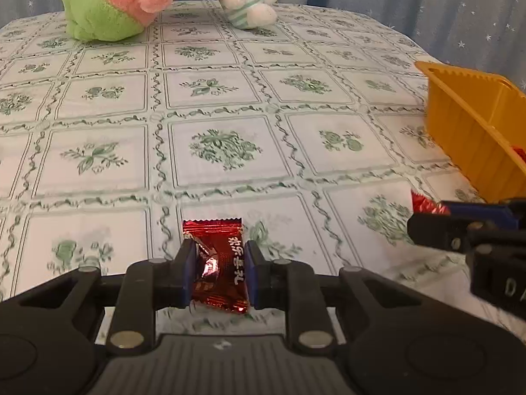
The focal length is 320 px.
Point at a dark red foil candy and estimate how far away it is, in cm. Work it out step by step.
Position in the image: (219, 266)
Endpoints: (212, 219), (218, 309)
Size in the image = √((218 - 212)² + (309 - 219)²) = 90 px
Actual size ≈ 4.5 cm
Distance = focal length · actual size / size in the image = 320 · 4.5 / 90 = 16.0 cm
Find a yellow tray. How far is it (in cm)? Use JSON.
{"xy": [458, 119], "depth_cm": 22.7}
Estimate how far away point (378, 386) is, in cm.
4.3
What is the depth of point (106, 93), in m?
0.29
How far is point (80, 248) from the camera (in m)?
0.17
